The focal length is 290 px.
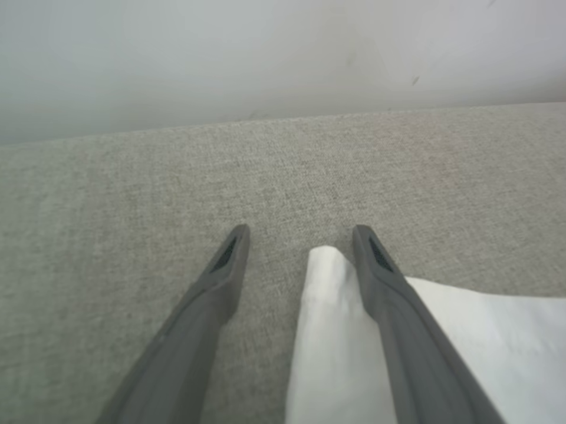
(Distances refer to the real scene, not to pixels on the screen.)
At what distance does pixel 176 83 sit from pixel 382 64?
0.176 metres

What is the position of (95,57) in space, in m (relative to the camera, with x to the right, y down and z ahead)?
(-0.114, -0.094, 0.177)

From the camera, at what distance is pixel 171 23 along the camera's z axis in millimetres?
175

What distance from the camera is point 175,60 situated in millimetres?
196

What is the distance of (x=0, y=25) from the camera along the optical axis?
5.77 inches

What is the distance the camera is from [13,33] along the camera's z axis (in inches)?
5.97

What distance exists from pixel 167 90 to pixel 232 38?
2.38 inches

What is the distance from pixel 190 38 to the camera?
187 mm

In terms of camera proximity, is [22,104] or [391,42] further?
[391,42]

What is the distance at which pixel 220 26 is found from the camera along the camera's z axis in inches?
7.34

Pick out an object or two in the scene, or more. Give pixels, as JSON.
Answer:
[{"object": "white sleeve", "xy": [328, 330]}]

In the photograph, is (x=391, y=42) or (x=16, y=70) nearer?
(x=16, y=70)

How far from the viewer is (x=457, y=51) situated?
262mm

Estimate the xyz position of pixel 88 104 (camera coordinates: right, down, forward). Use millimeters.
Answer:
(-135, -75, 203)

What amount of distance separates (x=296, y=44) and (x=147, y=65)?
4.17 inches

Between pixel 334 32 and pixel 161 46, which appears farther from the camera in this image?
pixel 334 32

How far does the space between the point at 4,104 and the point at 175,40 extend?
11.6 cm

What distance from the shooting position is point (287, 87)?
24.6cm
